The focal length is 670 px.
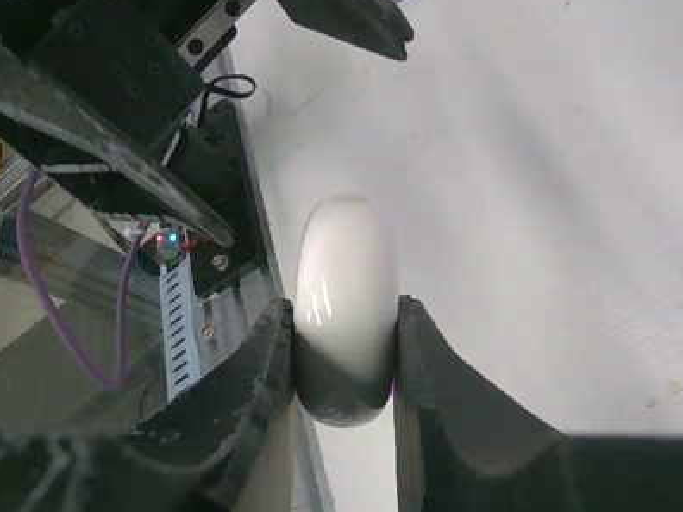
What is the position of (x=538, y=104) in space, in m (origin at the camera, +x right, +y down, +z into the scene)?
(0.127, -0.098, 0.425)

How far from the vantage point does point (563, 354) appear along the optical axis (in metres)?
0.354

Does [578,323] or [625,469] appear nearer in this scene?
[625,469]

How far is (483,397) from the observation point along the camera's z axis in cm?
8.9

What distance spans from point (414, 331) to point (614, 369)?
0.255 meters

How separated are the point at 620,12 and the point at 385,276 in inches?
14.60

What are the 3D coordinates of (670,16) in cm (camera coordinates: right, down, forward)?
(19.9, -14.5, 39.5)

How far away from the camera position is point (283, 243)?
51.4cm

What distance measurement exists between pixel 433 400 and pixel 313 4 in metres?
0.150

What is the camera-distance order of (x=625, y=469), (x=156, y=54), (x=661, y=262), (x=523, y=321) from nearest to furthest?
(x=625, y=469)
(x=156, y=54)
(x=661, y=262)
(x=523, y=321)

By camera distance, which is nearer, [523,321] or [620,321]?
[620,321]

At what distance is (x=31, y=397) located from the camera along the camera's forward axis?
701 mm

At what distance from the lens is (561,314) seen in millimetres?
363

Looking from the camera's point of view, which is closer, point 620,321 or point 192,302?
point 620,321

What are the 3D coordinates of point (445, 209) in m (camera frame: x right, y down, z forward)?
(0.068, -0.031, 0.436)

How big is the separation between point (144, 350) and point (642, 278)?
15.84 inches

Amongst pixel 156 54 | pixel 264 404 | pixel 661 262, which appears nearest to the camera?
pixel 264 404

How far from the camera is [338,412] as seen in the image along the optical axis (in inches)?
4.97

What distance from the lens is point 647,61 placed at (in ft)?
1.284

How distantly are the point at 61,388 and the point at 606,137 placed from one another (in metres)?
0.558

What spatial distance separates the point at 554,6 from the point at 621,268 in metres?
0.202

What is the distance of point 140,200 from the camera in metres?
0.214

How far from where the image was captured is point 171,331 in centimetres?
55.7
